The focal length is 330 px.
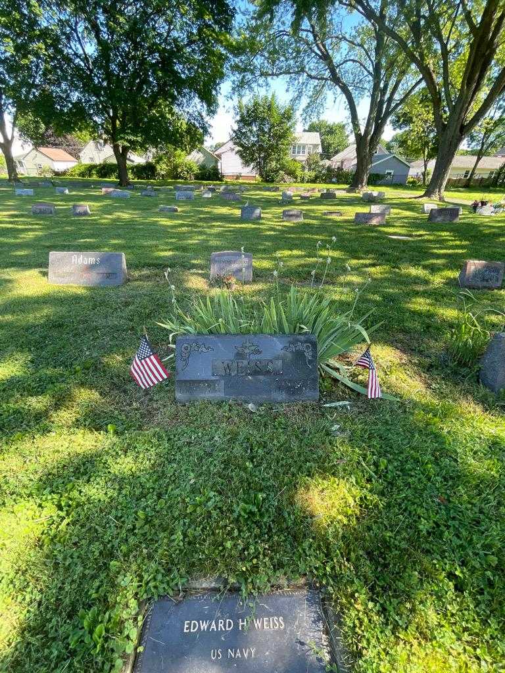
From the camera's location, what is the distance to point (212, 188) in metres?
23.2

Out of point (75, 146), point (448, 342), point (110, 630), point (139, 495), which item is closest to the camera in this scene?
point (110, 630)

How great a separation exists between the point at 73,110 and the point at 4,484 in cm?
2678

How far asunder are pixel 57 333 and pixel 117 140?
907 inches

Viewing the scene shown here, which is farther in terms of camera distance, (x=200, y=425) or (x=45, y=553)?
(x=200, y=425)

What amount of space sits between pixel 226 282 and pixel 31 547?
4009 mm

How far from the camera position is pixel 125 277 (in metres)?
5.36

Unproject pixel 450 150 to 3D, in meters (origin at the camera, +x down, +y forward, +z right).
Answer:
(-8.47, 15.09, 9.03)

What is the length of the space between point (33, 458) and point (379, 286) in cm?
498

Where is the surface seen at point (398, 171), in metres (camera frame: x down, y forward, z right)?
(-24.23, 48.53, 21.34)

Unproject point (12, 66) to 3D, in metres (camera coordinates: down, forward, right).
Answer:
(-16.25, 19.94, -14.47)

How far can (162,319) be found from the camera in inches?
159

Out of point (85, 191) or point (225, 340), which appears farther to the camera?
point (85, 191)

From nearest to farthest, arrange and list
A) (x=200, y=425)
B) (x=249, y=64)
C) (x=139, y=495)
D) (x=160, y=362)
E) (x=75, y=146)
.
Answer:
1. (x=139, y=495)
2. (x=200, y=425)
3. (x=160, y=362)
4. (x=249, y=64)
5. (x=75, y=146)

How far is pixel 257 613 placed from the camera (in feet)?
4.92

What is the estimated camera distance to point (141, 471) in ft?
6.99

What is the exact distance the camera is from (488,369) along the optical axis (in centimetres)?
293

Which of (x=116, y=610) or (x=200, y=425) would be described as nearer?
(x=116, y=610)

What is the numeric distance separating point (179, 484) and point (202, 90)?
26740 mm

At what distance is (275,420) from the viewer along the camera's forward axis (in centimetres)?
258

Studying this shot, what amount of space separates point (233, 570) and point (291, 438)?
0.95 m

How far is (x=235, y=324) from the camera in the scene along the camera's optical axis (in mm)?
3025

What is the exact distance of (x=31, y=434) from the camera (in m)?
2.39
